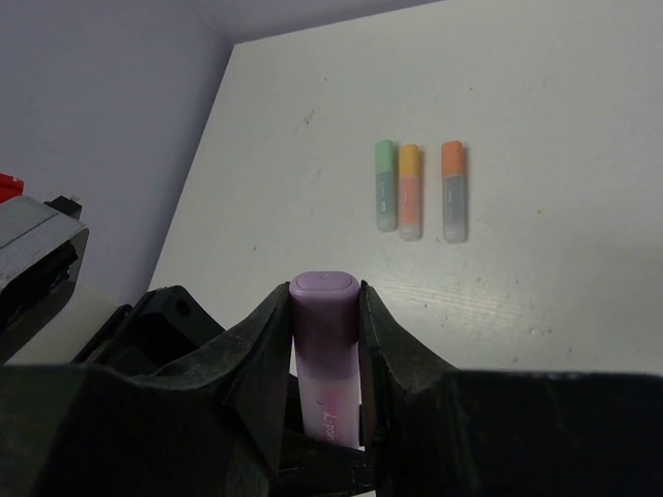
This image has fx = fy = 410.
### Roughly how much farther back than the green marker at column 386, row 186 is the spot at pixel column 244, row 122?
~205 mm

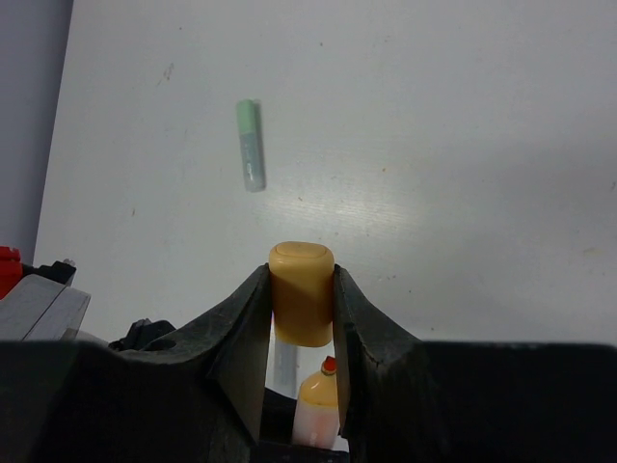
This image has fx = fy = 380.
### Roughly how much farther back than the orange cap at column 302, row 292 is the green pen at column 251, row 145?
~349 mm

